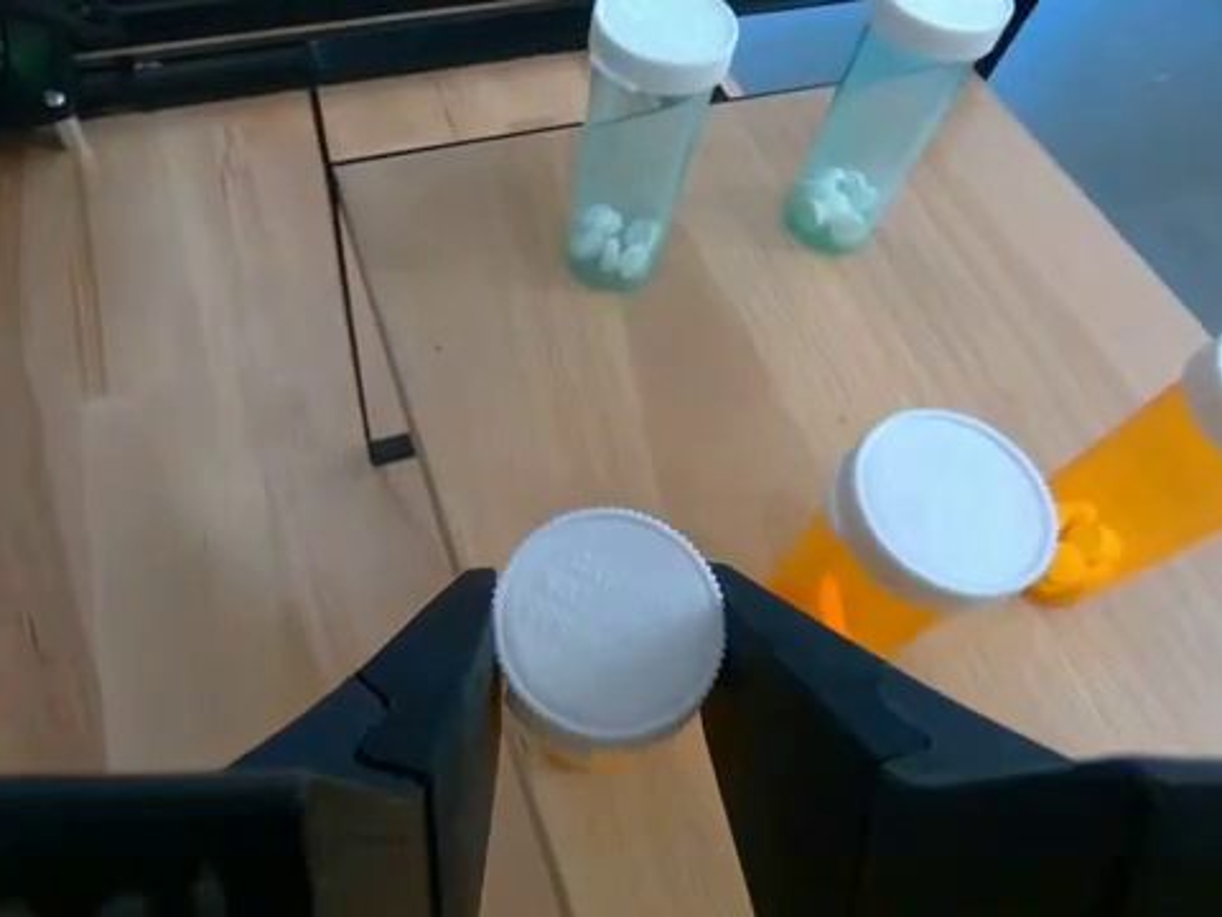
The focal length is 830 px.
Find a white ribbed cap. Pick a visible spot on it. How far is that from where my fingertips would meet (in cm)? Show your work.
Where the fingertips would meet: at (605, 600), depth ≈ 10.9 cm
White ribbed cap: at (658, 39), depth ≈ 14.7 cm
Ahead = object depth - fingertip depth = 14.7 - 10.9 = 3.8 cm
Right of the fingertips ≈ 1.3 cm
Down from the fingertips ≈ -9.4 cm
Distance = √(ahead² + right² + down²) = √(3.8² + 1.3² + (-9.4)²) = 10.2 cm
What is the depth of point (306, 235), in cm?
39.2
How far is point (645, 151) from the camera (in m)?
0.163
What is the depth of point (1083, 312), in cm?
20.8
